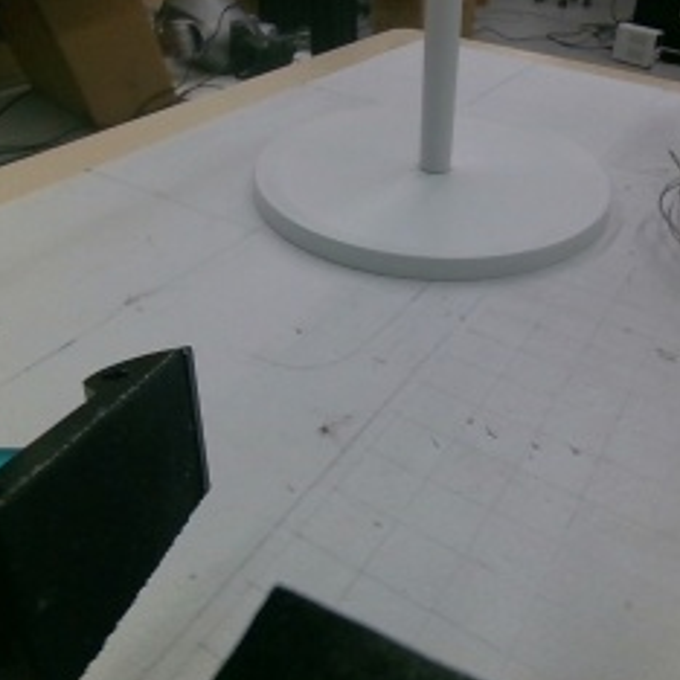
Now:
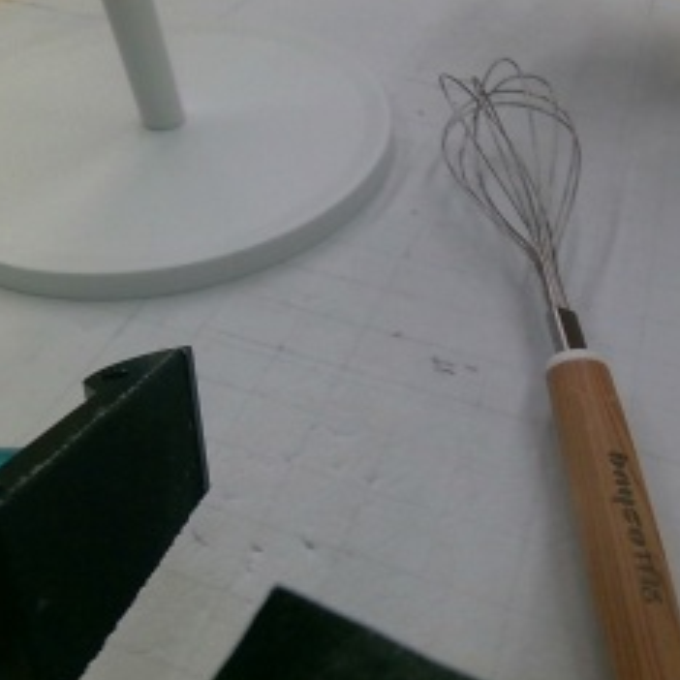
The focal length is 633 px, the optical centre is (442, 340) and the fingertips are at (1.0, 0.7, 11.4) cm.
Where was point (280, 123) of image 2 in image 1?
[525, 178]
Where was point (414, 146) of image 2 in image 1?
[625, 208]
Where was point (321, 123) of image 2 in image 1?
[556, 182]
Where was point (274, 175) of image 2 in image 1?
[525, 211]
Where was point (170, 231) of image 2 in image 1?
[451, 236]
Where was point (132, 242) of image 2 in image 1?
[424, 240]
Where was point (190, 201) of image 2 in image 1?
[463, 220]
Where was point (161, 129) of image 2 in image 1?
[434, 172]
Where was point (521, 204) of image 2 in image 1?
out of view
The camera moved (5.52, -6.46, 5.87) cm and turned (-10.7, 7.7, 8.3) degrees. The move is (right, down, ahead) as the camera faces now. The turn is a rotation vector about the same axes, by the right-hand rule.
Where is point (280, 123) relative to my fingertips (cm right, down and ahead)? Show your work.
Same point in image 1: (525, 178)
Lens distortion: small
Corrected for the turn = (525, 178) rotated by (10.7, -7.7, -8.3) degrees = (408, 41)
Shift in x = 408 - 280 = 128 px
Pixels from centre = 408 - 442 = -34 px
Depth = (focal length * move right - pixels from centre * move ahead) / shift = (633 * 5.52 - (-34) * 5.87) / 128 = (3494.16 - (-199.58)) / 128 = 3693.74 / 128 = 28.9 cm
Right of the camera = (x - centre x) * depth / focal length = (280 - 442) * 28.9 / 633 = -7.4 cm
Down from the camera = (y - centre y) * depth / focal length = (123 - 340) * 28.9 / 633 = -9.9 cm
Offset = (right, down, depth) - fingertips = (-7.4, -9.9, 28.9) - (1.0, 0.7, 11.4) = (-8.4, -10.6, 17.5) cm
Is that point where the fingertips would close? no
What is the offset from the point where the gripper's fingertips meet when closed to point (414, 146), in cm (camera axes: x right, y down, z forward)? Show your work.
Same point in image 1: (625, 208)
Lens distortion: small
Corrected for the turn = (625, 208) rotated by (10.7, -7.7, -8.3) degrees = (514, 64)
Shift in x = 514 - 414 = 100 px
Pixels from centre = 514 - 442 = 72 px
Depth = (focal length * move right - pixels from centre * move ahead) / shift = (633 * 5.52 - 72 * 5.87) / 100 = (3494.16 - 422.64) / 100 = 3071.52 / 100 = 30.7 cm
Right of the camera = (x - centre x) * depth / focal length = (414 - 442) * 30.7 / 633 = -1.4 cm
Down from the camera = (y - centre y) * depth / focal length = (146 - 340) * 30.7 / 633 = -9.4 cm
Offset = (right, down, depth) - fingertips = (-1.4, -9.4, 30.7) - (1.0, 0.7, 11.4) = (-2.4, -10.1, 19.3) cm
Is that point where the fingertips would close? no
